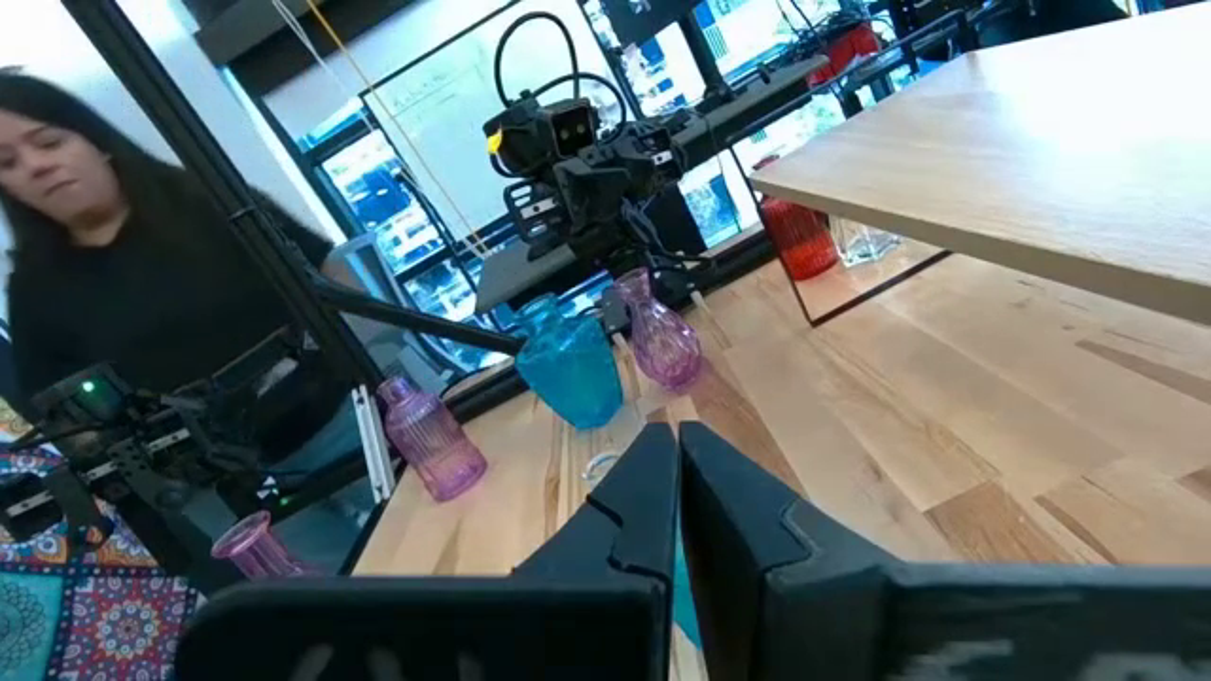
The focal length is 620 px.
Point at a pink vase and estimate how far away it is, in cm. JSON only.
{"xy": [666, 343], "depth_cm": 56.7}
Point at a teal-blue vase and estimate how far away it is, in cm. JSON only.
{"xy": [564, 360], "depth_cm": 55.8}
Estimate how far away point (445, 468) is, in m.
0.609
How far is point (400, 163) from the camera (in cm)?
328.9
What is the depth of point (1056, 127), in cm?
26.0
